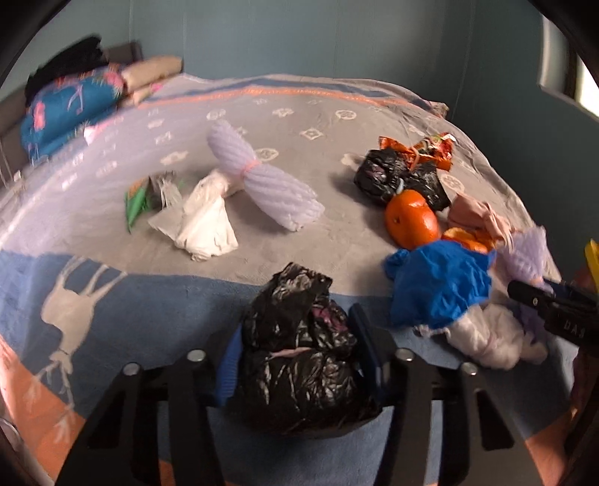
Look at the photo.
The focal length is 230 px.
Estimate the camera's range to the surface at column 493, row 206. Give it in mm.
around 257 millimeters
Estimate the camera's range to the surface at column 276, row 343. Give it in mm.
around 91 millimeters
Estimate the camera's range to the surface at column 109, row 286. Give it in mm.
around 141 millimeters
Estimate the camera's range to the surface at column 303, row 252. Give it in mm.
around 181 millimeters
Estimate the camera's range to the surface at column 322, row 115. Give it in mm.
around 403 millimeters
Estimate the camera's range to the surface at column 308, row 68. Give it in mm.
around 1179 millimeters
